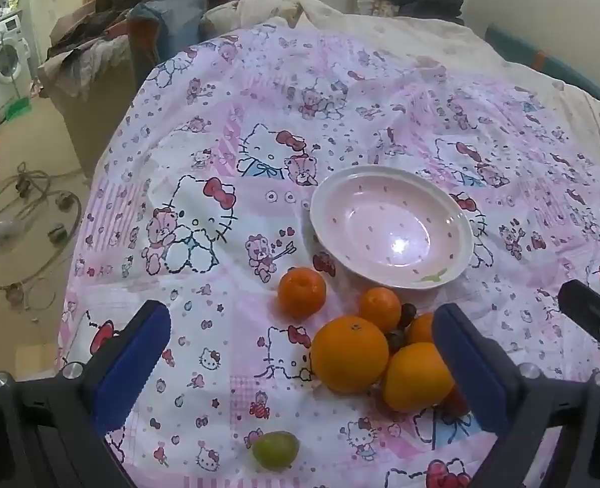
camera depth of point (263, 245) (millimeters): 317
line length point (440, 1) to point (427, 20) (millimeters): 308
point (427, 20)/point (181, 107) farther from lens: point (427, 20)
